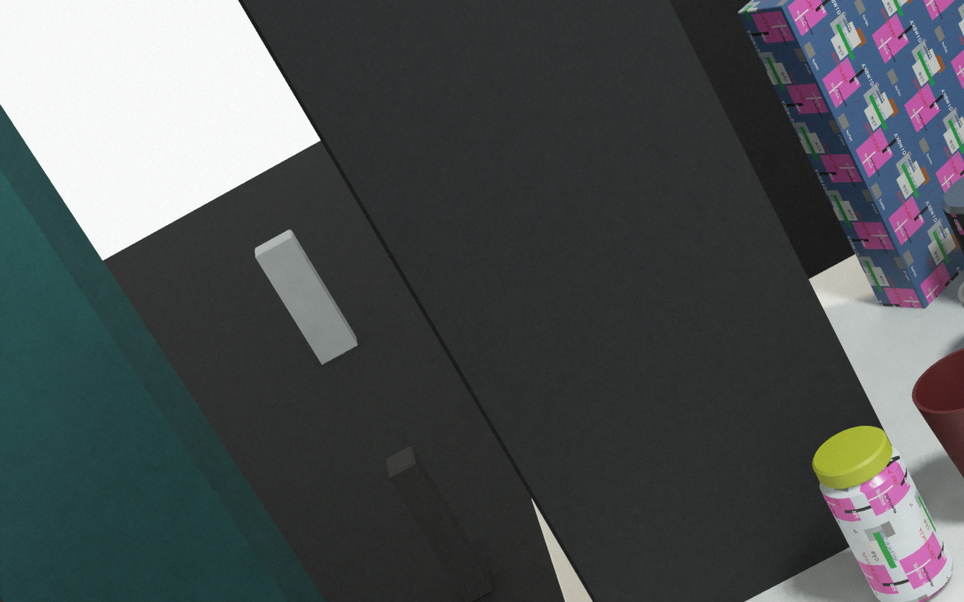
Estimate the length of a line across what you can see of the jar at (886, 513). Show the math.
Real span: about 6.0 cm
Edge pixels: (844, 535), (920, 497)
Span in pixels = sqrt((920 - 844)^2 + (535 - 497)^2) = 85 px
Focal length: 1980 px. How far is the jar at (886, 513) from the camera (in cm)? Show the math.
Distance = focal length * real span / span in pixels = 1980 * 6.0 / 85 = 139.8 cm
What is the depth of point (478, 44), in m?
1.347
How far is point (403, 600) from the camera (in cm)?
335.6
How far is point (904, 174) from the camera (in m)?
1.755
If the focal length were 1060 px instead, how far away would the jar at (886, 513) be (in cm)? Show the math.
Distance = focal length * real span / span in pixels = 1060 * 6.0 / 85 = 74.8 cm
